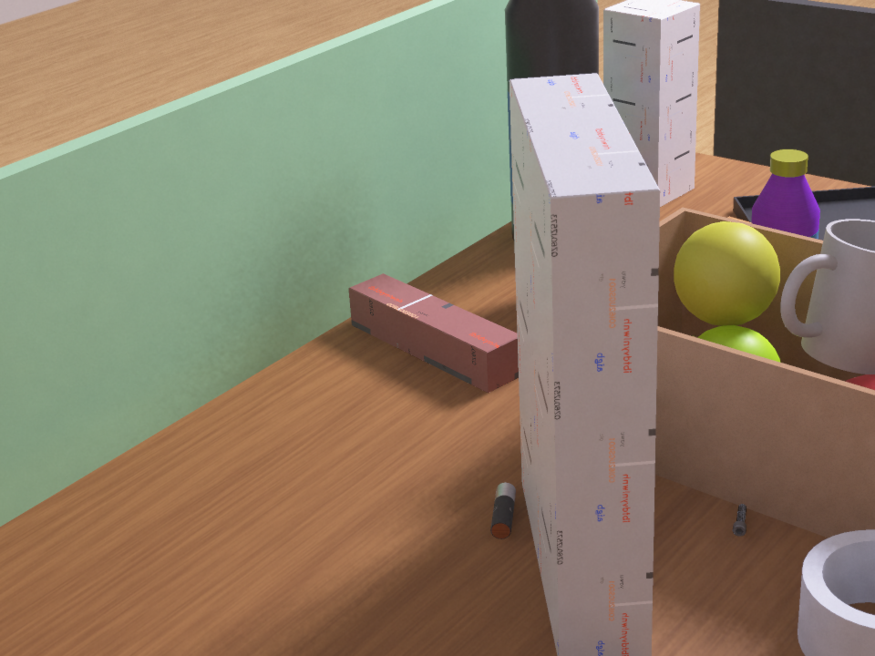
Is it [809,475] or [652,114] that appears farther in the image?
[652,114]

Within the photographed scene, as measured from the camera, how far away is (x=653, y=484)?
32.46 inches

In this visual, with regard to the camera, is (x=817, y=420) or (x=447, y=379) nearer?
(x=817, y=420)

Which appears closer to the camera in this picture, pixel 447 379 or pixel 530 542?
pixel 530 542

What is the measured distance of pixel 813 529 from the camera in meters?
0.988

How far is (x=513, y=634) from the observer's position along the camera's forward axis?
910 millimetres

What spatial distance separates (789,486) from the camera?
986mm

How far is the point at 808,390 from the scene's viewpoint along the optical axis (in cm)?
94.5

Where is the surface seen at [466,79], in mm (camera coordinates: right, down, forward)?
(30, -257, 1491)

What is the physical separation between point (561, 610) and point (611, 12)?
77.0cm

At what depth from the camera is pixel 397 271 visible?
4.847ft

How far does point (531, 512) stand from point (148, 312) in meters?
0.401

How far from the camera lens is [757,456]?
3.261ft

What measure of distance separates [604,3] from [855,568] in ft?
15.827

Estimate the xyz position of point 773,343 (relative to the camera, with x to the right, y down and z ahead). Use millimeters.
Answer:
(277, 12, 1187)

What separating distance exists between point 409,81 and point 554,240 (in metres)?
0.700

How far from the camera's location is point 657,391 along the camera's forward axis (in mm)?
1029

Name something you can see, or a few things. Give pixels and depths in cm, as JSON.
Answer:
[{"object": "bolt", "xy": [740, 521], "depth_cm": 98.9}]
